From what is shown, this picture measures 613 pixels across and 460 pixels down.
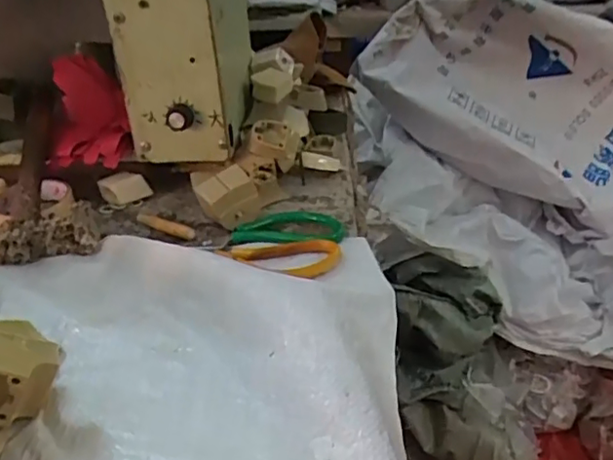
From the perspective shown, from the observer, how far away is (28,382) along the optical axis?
303 mm

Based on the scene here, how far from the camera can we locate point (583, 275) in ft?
3.797

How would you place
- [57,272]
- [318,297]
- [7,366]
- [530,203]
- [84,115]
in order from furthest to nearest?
[530,203] > [84,115] > [57,272] > [318,297] > [7,366]

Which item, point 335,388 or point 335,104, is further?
point 335,104

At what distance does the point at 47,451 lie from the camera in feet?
1.128

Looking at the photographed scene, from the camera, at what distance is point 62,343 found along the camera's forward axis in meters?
0.437

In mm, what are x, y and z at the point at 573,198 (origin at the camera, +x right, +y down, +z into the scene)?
(497, -59, 1144)

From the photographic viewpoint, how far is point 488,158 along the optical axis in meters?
1.100

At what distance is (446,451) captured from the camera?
0.940 meters

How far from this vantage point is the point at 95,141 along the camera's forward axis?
24.46 inches

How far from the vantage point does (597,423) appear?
1060 millimetres

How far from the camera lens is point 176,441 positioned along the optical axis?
1.155 feet

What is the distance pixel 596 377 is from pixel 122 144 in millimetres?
919

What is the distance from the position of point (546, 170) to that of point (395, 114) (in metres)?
0.290

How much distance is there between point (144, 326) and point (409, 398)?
0.632 m

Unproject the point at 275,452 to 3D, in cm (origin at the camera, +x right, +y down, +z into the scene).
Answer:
(-1.8, 12.6, 34.2)

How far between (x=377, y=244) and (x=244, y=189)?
462mm

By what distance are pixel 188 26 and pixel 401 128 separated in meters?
0.683

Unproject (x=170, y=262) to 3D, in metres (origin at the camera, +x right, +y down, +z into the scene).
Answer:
(-0.110, 0.026, 0.483)

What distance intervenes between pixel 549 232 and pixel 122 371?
0.959 metres

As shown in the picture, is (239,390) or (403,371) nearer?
(239,390)

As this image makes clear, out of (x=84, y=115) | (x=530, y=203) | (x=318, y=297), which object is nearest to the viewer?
(x=318, y=297)

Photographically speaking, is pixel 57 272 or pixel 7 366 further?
pixel 57 272
